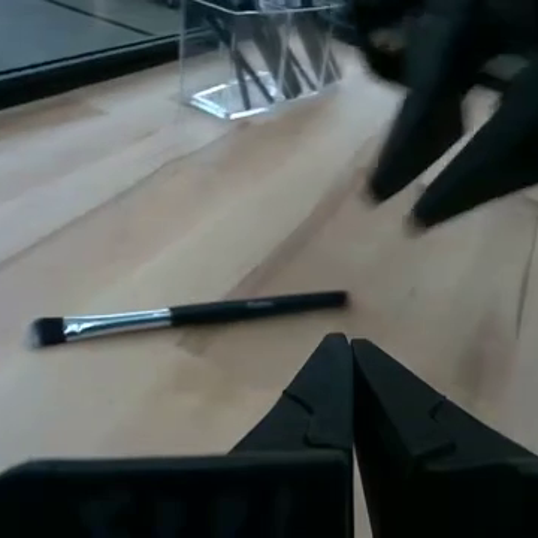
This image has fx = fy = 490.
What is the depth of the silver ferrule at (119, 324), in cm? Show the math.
Physical size ~ 4.1 cm
Opposite edges: (65, 329), (171, 320)
Apparent size = sqrt((171 - 65)**2 + (329 - 320)**2) = 106 px
Distance = focal length * physical size / apparent size = 490 * 4.1 / 106 = 19.0 cm
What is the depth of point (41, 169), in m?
0.282
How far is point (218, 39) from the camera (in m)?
0.370
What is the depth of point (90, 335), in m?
0.194
